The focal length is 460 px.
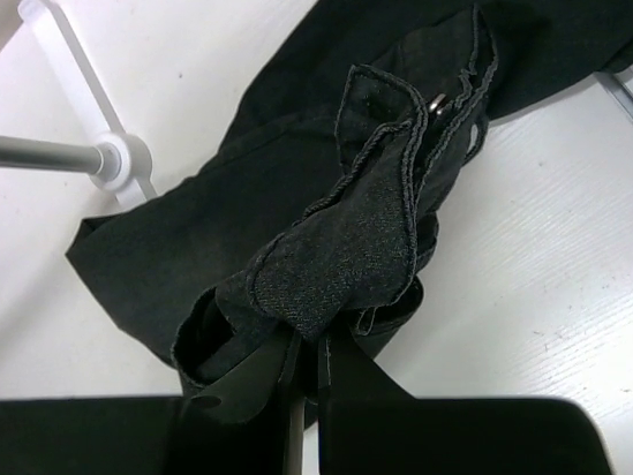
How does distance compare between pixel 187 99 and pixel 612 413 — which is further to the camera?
pixel 187 99

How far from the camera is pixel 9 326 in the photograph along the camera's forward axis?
52.6cm

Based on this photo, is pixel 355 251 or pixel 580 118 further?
pixel 580 118

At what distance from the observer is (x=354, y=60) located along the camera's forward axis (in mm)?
368

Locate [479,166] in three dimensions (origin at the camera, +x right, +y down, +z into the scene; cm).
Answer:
(13.0, -5.7, 36.2)

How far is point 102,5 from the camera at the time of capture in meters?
0.464

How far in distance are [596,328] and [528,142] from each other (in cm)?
15.3

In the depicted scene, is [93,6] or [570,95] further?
[93,6]

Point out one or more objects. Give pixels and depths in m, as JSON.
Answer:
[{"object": "trousers", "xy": [354, 217], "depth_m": 0.138}]

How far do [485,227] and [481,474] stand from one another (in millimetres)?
356

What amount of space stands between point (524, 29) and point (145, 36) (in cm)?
34.2

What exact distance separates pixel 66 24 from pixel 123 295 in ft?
0.935

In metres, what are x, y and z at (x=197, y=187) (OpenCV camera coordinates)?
(-0.100, -0.042, 0.390)

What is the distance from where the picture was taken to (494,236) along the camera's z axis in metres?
0.360

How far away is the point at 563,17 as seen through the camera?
28.2cm

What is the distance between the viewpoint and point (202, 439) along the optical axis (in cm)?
3.9

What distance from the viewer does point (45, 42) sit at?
467 millimetres

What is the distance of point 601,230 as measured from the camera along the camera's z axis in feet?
1.104
